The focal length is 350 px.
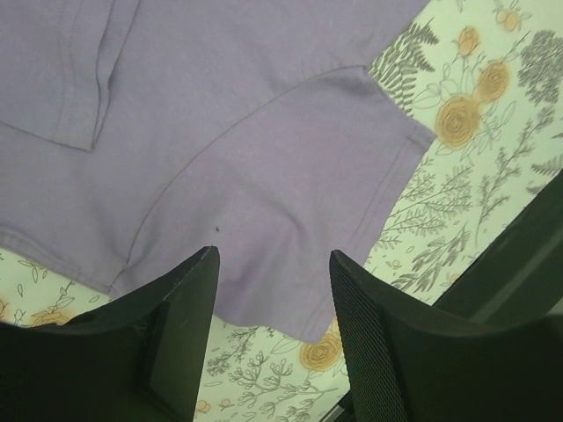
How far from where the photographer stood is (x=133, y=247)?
22.8 cm

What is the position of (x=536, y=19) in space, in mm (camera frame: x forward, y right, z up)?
(257, 197, 146)

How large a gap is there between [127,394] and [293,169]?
0.635 feet

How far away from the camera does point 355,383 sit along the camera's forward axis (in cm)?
9.8

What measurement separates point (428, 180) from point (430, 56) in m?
0.091

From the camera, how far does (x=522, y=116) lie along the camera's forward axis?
27.9 centimetres

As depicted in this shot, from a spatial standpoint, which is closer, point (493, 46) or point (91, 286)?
point (91, 286)

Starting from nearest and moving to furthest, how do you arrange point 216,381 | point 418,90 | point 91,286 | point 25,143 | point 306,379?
1. point 25,143
2. point 91,286
3. point 418,90
4. point 216,381
5. point 306,379

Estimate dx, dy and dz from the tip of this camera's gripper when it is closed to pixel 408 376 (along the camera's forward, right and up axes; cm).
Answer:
(-8.9, 2.5, -1.1)

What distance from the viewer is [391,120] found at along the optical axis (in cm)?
25.0

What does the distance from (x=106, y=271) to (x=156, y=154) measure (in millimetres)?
85

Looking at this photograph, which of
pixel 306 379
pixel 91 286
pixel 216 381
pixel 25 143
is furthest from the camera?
pixel 306 379

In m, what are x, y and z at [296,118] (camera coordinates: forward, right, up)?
(0.232, 0.014, 0.064)

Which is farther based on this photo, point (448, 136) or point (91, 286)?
point (448, 136)

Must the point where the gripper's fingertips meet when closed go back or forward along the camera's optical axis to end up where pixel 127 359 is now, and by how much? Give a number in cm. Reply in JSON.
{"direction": "back", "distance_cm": 8.9}

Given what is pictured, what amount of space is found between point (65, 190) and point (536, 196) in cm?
37.5

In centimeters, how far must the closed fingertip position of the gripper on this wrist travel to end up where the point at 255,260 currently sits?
10.6

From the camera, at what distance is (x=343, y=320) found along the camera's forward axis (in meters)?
0.115

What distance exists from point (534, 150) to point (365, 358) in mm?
299

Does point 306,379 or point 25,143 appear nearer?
point 25,143

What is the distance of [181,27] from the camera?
200 millimetres

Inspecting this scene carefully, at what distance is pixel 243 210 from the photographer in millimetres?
241

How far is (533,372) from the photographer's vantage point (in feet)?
0.117

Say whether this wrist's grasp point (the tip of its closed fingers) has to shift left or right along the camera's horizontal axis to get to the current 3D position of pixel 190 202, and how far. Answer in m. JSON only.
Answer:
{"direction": "left", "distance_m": 0.055}

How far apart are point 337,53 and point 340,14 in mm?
23

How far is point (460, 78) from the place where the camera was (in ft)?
0.836

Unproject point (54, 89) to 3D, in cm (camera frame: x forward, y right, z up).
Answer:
(19.2, -12.4, 7.0)
